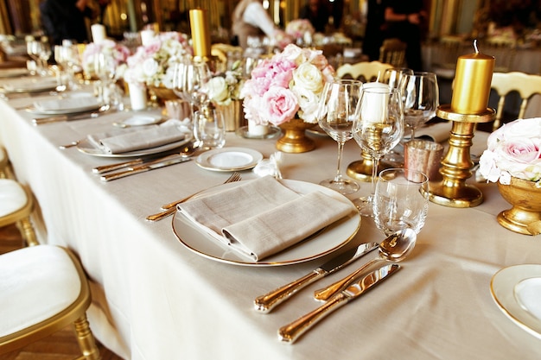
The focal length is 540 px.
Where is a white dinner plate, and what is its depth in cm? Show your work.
Position in the image: (282, 257)
Edges: (180, 240), (358, 228)
Apparent span = sqrt((358 - 180)**2 + (240 - 228)**2) = 178 px
Physical span ~ 26.3 cm
Depth = focal length * physical span / apparent span = 540 * 26.3 / 178 = 79.8 cm
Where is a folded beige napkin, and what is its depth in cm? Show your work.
Position in the image: (263, 216)
Edges: (187, 216), (351, 211)
Apparent span = sqrt((351 - 187)**2 + (216 - 211)**2) = 164 px
Physical span ~ 25.5 cm
Depth = focal length * physical span / apparent span = 540 * 25.5 / 164 = 84.0 cm
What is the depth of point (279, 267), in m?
0.770
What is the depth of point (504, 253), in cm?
81.2
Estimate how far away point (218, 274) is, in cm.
75.1
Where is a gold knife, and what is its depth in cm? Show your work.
Position in the image: (335, 303)
Edges: (279, 338), (397, 264)
Apparent span = sqrt((397 - 279)**2 + (338 - 264)**2) = 139 px
Physical span ~ 18.0 cm
Depth = focal length * physical span / apparent span = 540 * 18.0 / 139 = 69.9 cm
